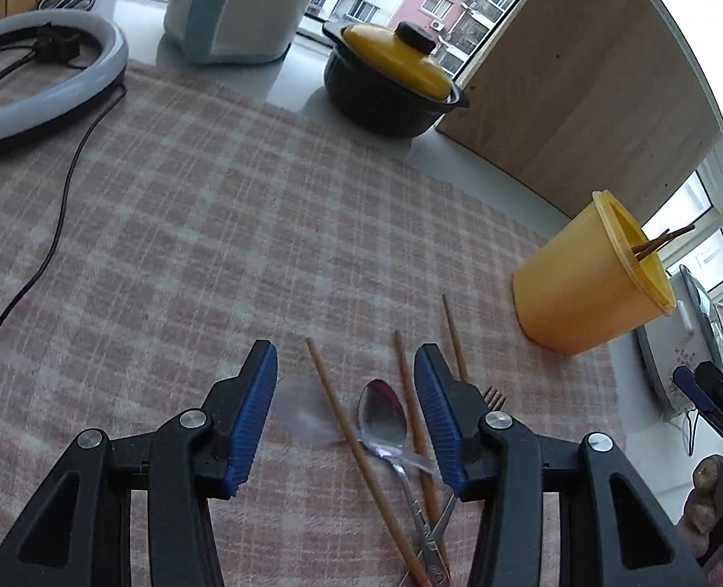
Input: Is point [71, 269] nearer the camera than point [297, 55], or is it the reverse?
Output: Point [71, 269].
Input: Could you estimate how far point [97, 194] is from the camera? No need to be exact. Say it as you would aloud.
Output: Nineteen centimetres.
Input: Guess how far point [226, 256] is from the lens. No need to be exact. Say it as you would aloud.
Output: Twenty-two centimetres.
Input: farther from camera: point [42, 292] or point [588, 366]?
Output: Point [588, 366].
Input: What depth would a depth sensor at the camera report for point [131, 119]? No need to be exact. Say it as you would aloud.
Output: Twenty-three centimetres.
